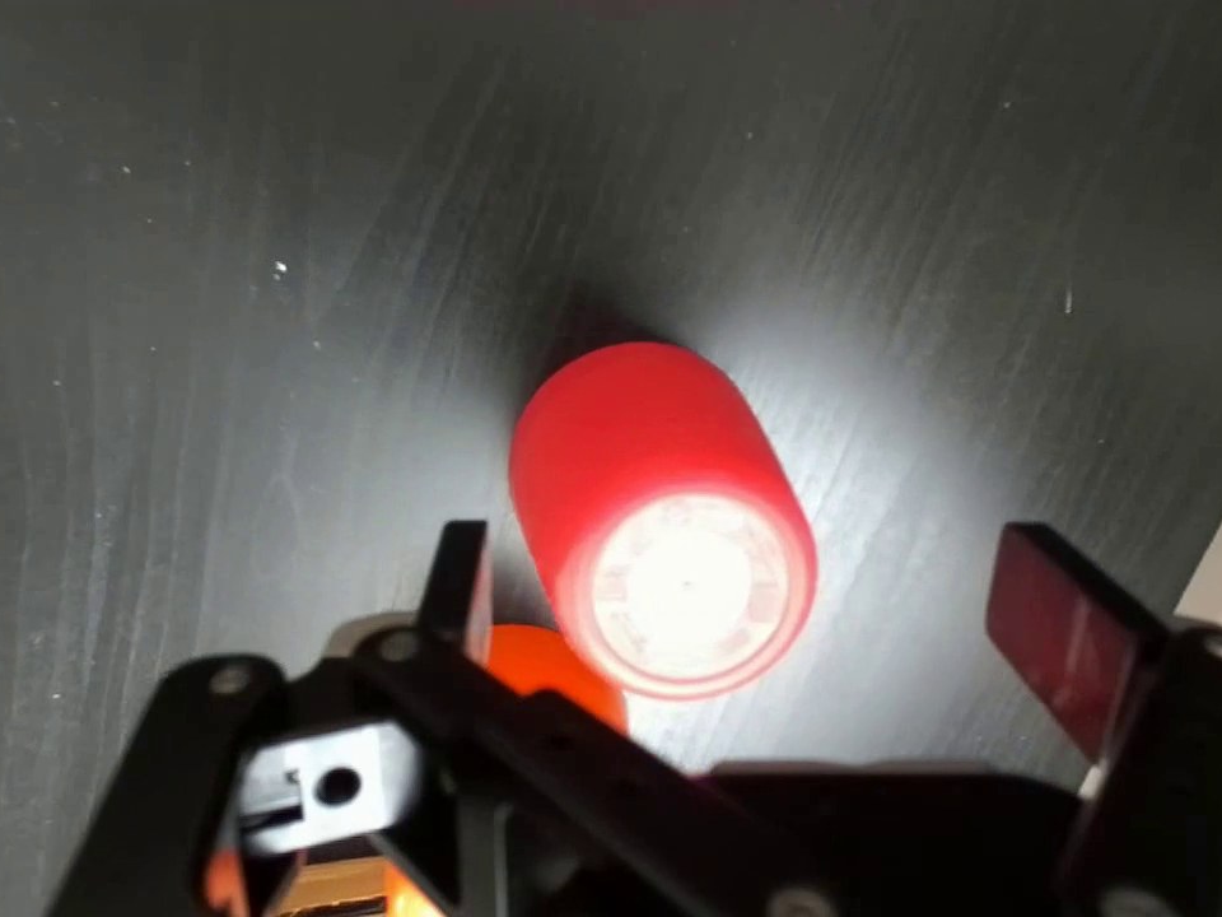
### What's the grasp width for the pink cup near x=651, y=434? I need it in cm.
5.7 cm

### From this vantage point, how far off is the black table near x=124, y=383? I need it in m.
0.258 m

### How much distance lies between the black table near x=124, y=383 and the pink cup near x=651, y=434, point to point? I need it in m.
0.152 m

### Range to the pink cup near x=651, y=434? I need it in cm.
20.3 cm

